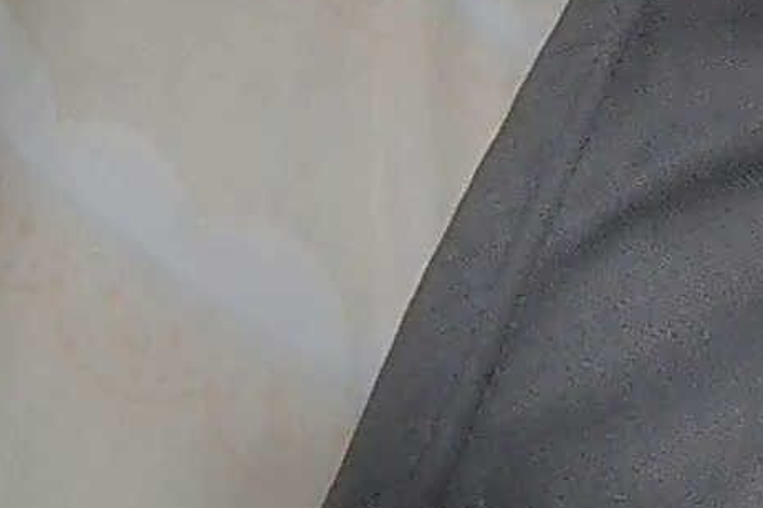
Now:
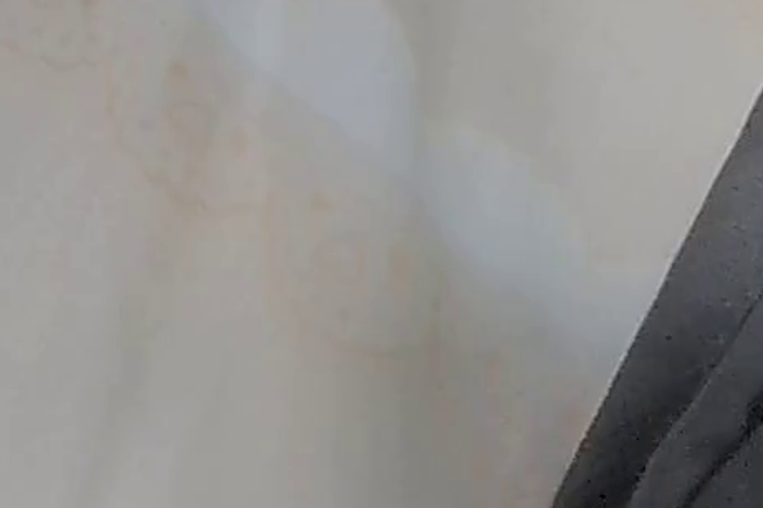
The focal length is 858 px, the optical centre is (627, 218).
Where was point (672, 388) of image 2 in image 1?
out of view
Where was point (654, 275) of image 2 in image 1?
out of view
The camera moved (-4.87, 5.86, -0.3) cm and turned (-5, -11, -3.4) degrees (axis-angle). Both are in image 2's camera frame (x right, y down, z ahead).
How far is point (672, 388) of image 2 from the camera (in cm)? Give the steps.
In image 1: out of view, so can't triangulate
Depth ≈ 10.4 cm
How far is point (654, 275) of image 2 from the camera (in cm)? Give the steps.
In image 1: out of view, so can't triangulate
Depth ≈ 11.2 cm
